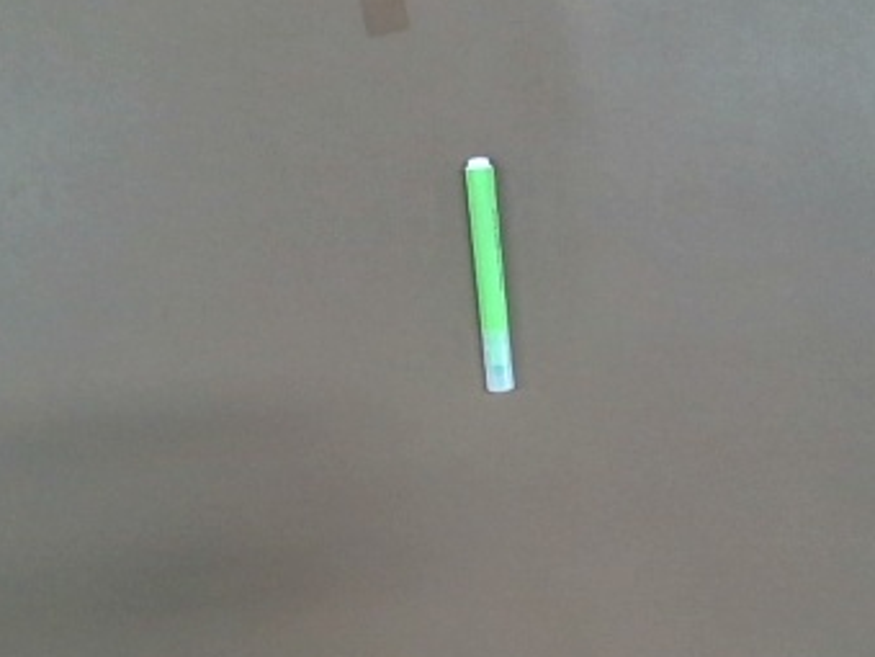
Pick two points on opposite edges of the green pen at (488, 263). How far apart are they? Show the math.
Actual span ≈ 13.5 cm
Endpoints: (478, 157), (501, 393)
Span in pixels = sqrt((501 - 478)^2 + (393 - 157)^2) = 237 px
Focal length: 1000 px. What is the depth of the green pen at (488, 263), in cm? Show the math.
Depth = focal length * actual span / span in pixels = 1000 * 13.5 / 237 = 57.0 cm
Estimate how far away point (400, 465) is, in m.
0.591
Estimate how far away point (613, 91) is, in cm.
55.3
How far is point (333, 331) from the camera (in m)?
0.578
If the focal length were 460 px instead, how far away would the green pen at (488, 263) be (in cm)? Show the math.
Depth = focal length * actual span / span in pixels = 460 * 13.5 / 237 = 26.2 cm
